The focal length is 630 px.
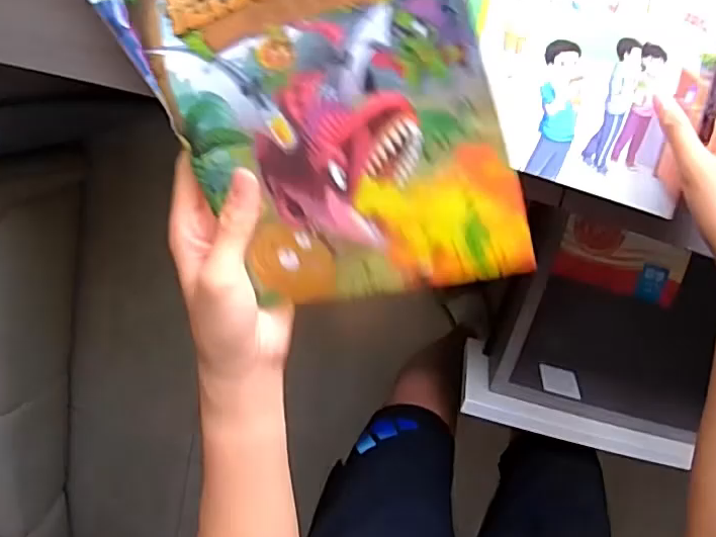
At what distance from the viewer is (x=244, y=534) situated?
393mm

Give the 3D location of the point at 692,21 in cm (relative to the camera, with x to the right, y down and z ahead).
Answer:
(23.8, -16.4, 36.4)

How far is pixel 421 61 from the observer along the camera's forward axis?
291 mm

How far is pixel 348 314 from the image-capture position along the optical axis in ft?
3.98

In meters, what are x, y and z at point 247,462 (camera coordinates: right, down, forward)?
(-0.069, 0.126, 0.384)

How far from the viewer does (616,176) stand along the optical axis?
0.41 metres

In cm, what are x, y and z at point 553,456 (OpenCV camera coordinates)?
(24.0, 23.0, 70.9)

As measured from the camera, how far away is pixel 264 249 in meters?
0.36

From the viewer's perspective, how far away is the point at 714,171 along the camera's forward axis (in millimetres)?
335

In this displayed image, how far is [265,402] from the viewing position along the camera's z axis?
1.277 ft

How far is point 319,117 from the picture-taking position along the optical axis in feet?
1.04

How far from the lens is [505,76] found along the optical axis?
40.0 cm
